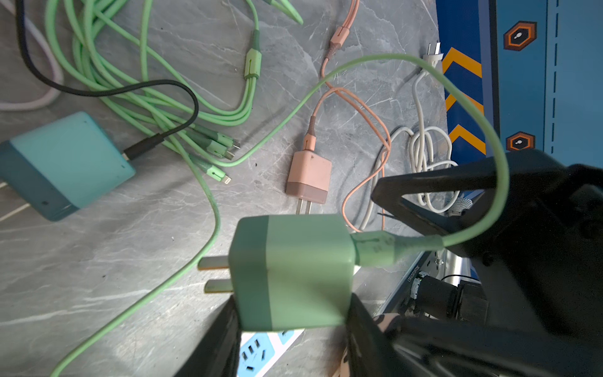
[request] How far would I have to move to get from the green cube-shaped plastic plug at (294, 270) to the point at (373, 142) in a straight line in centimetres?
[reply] about 28.4 cm
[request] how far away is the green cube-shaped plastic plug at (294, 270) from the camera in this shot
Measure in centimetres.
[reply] about 7.4 cm
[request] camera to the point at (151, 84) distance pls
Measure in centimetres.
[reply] about 13.8 cm
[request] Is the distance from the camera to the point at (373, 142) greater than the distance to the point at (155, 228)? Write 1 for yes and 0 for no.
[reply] 1
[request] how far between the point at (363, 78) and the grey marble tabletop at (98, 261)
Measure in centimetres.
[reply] about 33.2 cm
